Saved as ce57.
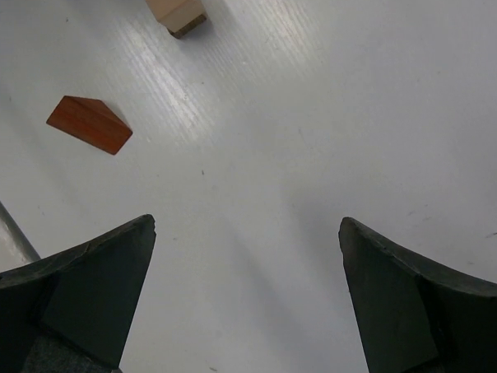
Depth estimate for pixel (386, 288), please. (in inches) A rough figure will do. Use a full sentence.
From the viewpoint of this photo, pixel (386, 288) is 4 inches away.
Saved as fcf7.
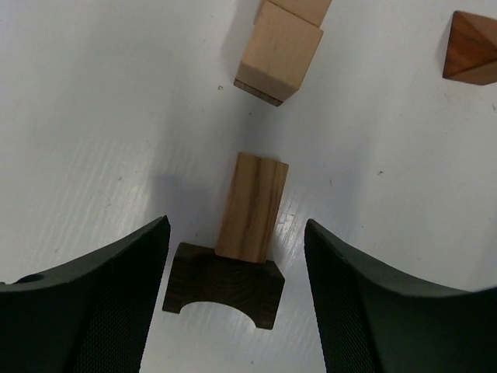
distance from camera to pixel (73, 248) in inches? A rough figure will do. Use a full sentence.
The camera sees pixel (73, 248) at a depth of 7 inches.
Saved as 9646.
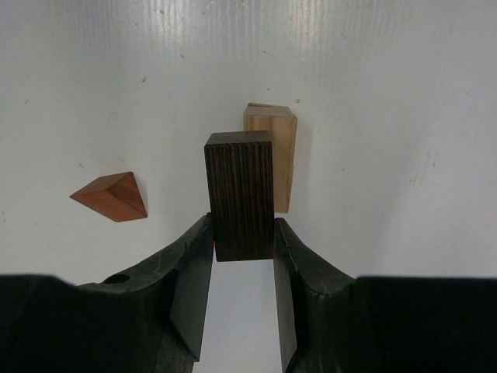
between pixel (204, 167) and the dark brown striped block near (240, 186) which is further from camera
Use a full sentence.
Comparing pixel (204, 167) with the dark brown striped block near (240, 186), the object at greater depth is pixel (204, 167).
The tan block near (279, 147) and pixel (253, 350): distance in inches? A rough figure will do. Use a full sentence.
A string stretched from the tan block near (279, 147) to pixel (253, 350) would measure 9 inches.
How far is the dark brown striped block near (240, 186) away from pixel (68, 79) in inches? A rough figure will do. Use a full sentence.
In the real scene, the dark brown striped block near (240, 186) and pixel (68, 79) are separated by 7 inches, point to point.
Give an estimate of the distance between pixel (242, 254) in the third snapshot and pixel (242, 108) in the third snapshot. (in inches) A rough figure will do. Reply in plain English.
Straight-line distance, pixel (242, 254) in the third snapshot to pixel (242, 108) in the third snapshot: 5 inches.
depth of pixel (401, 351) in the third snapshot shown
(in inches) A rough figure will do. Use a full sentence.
The camera is separated from pixel (401, 351) in the third snapshot shown by 1 inch.
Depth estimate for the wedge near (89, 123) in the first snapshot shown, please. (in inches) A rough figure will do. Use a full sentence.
From the look of it, the wedge near (89, 123) in the first snapshot shown is 10 inches from the camera.
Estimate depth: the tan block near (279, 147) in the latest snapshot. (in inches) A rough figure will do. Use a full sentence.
The distance between the lens and the tan block near (279, 147) in the latest snapshot is 7 inches.
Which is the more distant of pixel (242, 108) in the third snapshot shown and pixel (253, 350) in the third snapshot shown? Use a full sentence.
Comparing pixel (242, 108) in the third snapshot shown with pixel (253, 350) in the third snapshot shown, the object at greater depth is pixel (253, 350) in the third snapshot shown.
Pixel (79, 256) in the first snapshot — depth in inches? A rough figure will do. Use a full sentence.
From where the picture was taken, pixel (79, 256) in the first snapshot is about 4 inches away.
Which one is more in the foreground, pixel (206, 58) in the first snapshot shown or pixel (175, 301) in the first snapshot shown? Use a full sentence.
Looking at pixel (206, 58) in the first snapshot shown and pixel (175, 301) in the first snapshot shown, what sits nearer the lens is pixel (206, 58) in the first snapshot shown.
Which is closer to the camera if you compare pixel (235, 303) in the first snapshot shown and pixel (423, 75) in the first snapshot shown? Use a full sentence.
Between pixel (235, 303) in the first snapshot shown and pixel (423, 75) in the first snapshot shown, the one closer to the camera is pixel (423, 75) in the first snapshot shown.
